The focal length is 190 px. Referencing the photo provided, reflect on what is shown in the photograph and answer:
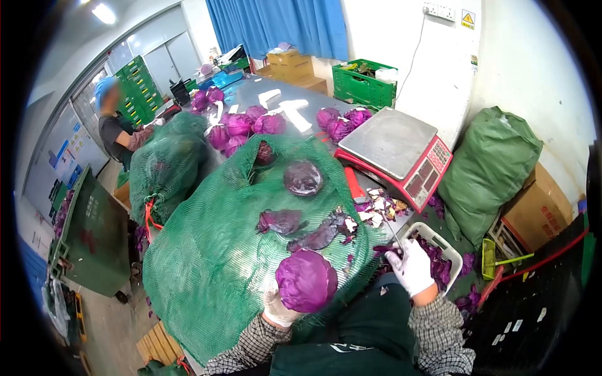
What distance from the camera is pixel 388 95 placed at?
114.8cm

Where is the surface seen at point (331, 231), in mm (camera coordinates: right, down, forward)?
(61, 109, 489)

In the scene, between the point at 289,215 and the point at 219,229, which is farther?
the point at 289,215

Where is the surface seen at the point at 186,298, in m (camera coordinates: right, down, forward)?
(-0.310, 0.278, 0.361)

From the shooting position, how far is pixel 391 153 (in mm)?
493

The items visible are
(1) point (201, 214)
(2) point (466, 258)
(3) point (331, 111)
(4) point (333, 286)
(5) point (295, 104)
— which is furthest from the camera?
(2) point (466, 258)

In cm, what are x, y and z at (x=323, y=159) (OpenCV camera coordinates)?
(4.7, -9.0, 57.2)

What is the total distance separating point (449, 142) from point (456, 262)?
0.734 metres

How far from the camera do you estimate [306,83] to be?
2258 millimetres

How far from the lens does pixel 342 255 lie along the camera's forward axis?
0.454 metres

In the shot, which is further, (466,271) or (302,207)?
(466,271)

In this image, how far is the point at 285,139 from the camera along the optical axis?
62.4 centimetres

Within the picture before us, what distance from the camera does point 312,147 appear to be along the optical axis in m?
0.605

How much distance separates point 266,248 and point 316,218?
0.163 metres

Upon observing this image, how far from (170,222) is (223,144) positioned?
0.424m

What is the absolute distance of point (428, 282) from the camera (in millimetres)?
277

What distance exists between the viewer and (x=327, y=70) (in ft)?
6.491

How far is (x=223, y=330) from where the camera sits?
13.55 inches

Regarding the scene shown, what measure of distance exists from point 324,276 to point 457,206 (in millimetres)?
1391

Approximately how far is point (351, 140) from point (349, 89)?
3.561 ft

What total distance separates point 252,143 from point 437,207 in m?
1.475

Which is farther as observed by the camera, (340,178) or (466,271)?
(466,271)

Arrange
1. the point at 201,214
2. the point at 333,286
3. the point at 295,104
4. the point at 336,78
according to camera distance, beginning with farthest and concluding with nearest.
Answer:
the point at 336,78
the point at 295,104
the point at 201,214
the point at 333,286
